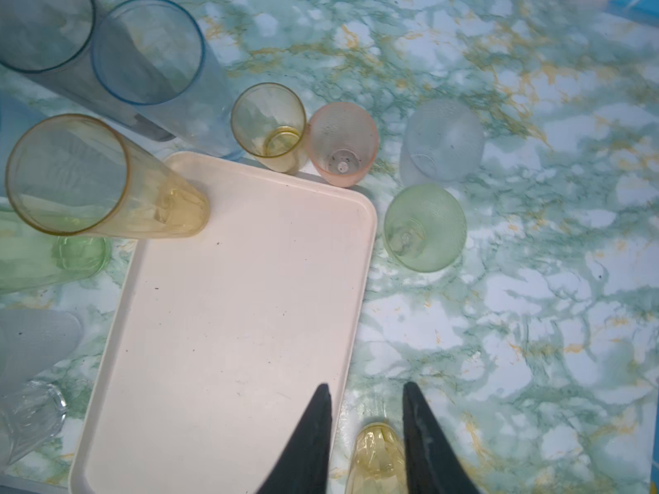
Question: Held up as a printed transparency and seen from its reverse side, which side of the frosted green tumbler near [424, 217] would the frosted blue tumbler near [180, 108] be on, left or right?
Answer: right

Question: If this photo were rotated a full 360 degrees, would the frosted green tumbler near [424, 217] end up to the left or right of the frosted blue tumbler near [180, 108]?
Answer: right

